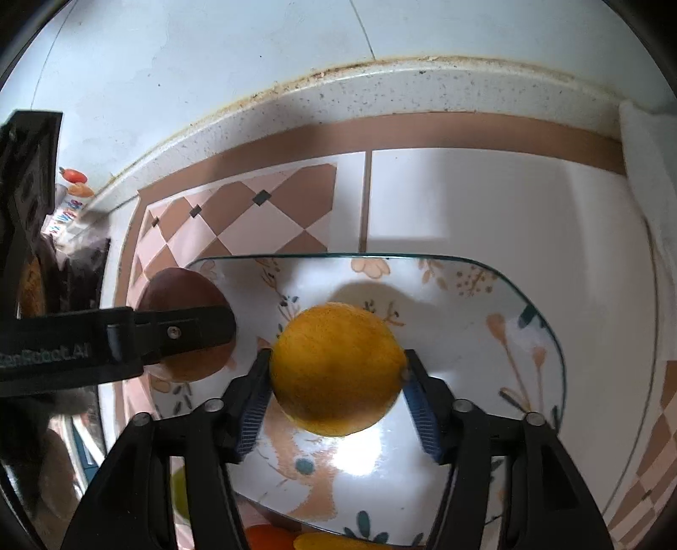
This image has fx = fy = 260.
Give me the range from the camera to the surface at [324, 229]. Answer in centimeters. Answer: 16.6 centimeters.
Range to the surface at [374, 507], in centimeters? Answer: 10.9 centimeters.
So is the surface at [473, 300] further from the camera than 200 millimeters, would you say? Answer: No.
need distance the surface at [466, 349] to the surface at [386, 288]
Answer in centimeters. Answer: 5.1 centimeters.
